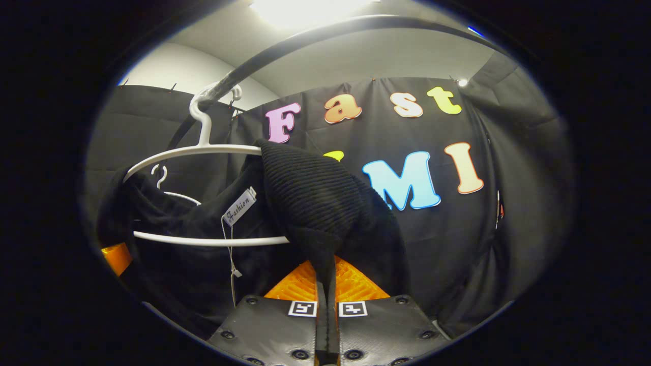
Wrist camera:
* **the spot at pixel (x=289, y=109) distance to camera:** 0.954m
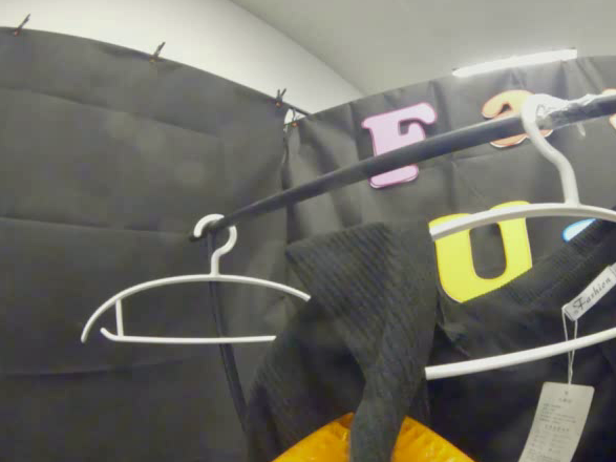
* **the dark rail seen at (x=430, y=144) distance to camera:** 0.270m
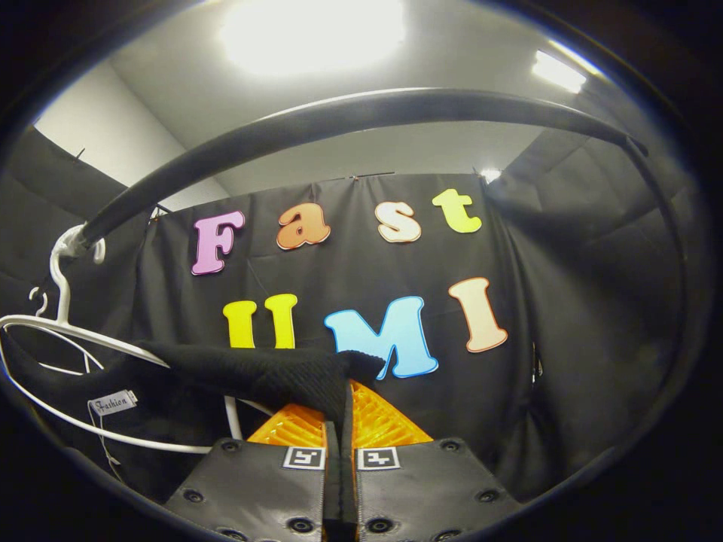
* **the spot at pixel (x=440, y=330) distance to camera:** 0.692m
